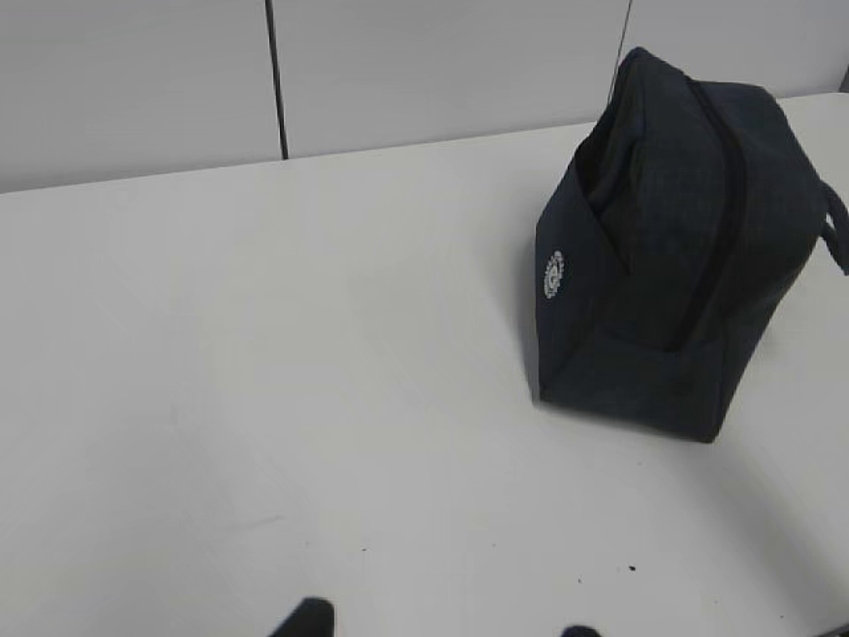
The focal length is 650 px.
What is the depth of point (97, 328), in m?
0.479
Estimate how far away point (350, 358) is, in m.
0.466
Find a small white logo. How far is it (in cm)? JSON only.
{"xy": [552, 279], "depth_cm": 44.9}
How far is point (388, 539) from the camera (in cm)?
37.1
